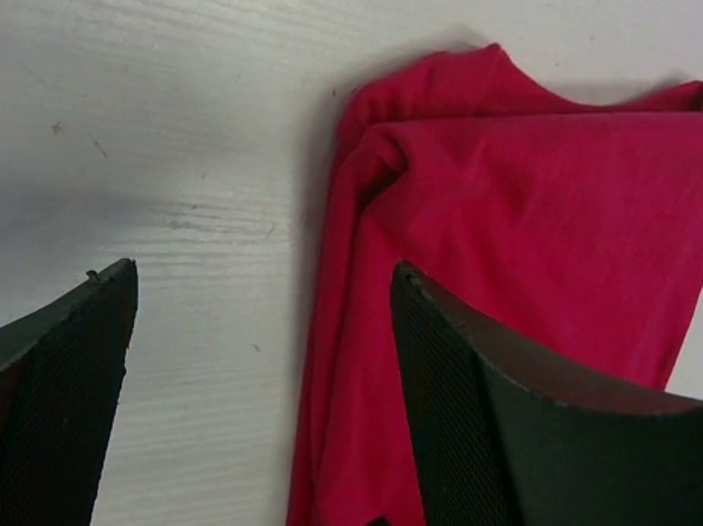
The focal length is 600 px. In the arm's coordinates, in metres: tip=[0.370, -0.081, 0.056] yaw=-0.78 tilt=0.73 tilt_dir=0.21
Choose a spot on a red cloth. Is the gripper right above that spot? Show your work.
Red cloth: pixel (575, 219)
Going straight down, the gripper lands at: (197, 244)
Error right in the picture ≈ 0.146 m
Error up in the picture ≈ -0.003 m
Picture right, in the arm's axes = (cos(yaw), sin(yaw)) = (cos(-0.78), sin(-0.78)) = (0.711, -0.703)
Picture up, in the arm's axes = (-sin(yaw), cos(yaw)) = (0.703, 0.711)
Move = error right × picture right + error up × picture up = 0.146 × (0.711, -0.703) + (-0.003) × (0.703, 0.711) = (0.102, -0.105) m
Goal = tip + move = (0.370, -0.081) + (0.102, -0.105) = (0.472, -0.186) m
Distance to move = √(0.102² + (-0.105)²) = 0.146 m
Lined up (within 0.02 m)? 0.146 ≥ 0.02, so no
